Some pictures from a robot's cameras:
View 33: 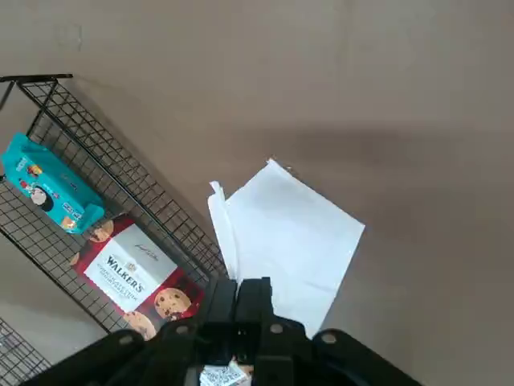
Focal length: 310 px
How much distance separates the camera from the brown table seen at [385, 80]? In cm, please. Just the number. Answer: 25.5
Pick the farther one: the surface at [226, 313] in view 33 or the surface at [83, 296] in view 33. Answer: surface at [83, 296] in view 33
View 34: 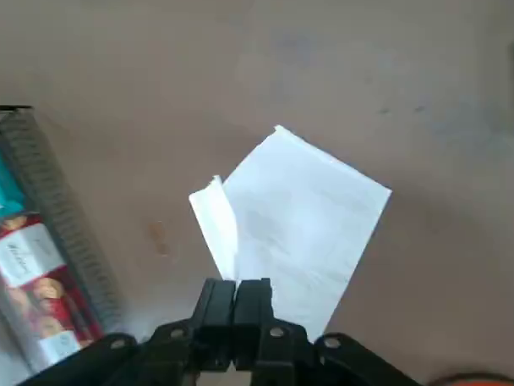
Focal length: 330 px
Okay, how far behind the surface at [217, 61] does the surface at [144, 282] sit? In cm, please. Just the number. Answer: 10.5
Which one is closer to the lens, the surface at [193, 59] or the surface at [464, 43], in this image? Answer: surface at [464, 43]
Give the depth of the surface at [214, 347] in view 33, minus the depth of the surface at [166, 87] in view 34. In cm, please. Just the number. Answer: -30.8
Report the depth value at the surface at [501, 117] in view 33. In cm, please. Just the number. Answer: 24.3
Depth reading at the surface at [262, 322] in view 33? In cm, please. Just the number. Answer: 10.8
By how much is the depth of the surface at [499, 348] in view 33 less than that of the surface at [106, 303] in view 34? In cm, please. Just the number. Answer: 20.6
